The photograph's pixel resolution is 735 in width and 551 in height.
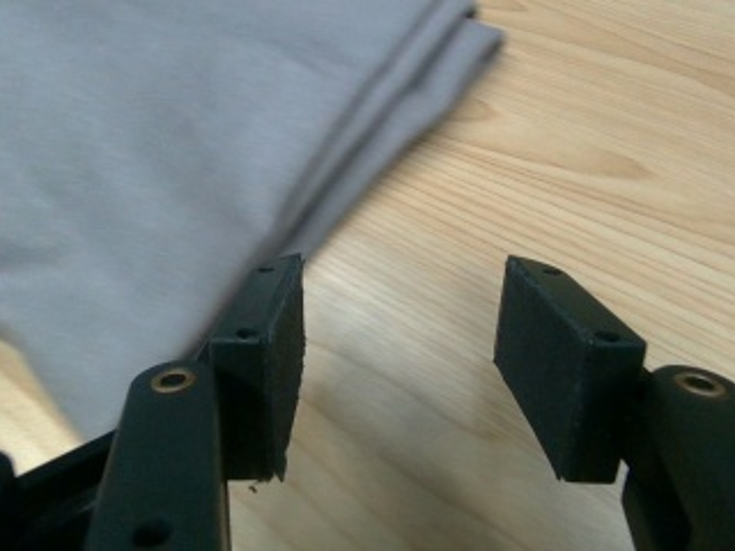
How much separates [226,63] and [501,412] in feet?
0.48

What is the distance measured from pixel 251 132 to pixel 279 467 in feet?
0.36

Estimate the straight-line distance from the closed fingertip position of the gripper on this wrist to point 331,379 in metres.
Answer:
0.02

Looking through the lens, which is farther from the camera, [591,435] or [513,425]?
[513,425]

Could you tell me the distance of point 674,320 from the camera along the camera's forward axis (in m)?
0.12

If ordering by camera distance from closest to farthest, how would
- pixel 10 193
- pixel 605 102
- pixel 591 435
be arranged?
pixel 591 435 → pixel 10 193 → pixel 605 102

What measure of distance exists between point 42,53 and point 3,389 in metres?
0.12

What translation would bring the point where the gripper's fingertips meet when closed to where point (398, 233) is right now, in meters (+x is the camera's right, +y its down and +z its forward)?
(0.003, -0.018, 0.028)

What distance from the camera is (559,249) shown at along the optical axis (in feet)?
0.45

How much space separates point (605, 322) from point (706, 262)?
0.264 feet

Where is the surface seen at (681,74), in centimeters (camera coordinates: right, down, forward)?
(10.7, -6.9, 17.3)

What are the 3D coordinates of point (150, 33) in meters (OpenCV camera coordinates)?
(-0.081, -0.091, 0.183)

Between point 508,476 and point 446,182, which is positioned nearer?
point 508,476

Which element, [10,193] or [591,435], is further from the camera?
[10,193]

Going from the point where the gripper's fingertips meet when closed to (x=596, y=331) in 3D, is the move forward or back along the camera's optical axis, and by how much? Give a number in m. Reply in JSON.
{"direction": "back", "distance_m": 0.042}

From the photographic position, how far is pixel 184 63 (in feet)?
0.57

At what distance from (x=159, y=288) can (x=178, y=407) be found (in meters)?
0.08

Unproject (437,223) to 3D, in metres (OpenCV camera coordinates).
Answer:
(0.020, -0.015, 0.142)

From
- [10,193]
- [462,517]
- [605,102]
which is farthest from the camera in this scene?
[605,102]

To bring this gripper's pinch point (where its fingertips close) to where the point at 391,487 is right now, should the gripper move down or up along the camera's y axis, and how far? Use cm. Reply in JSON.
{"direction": "down", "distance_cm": 3.8}

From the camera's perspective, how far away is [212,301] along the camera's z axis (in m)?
0.12

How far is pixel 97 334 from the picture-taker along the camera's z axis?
12.4cm

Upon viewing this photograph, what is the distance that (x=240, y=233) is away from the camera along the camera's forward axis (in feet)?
0.44

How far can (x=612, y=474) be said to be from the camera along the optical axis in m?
0.07

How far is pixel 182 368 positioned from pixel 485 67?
15.6 cm

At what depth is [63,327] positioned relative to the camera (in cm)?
12.5

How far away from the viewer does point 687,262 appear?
5.20 inches
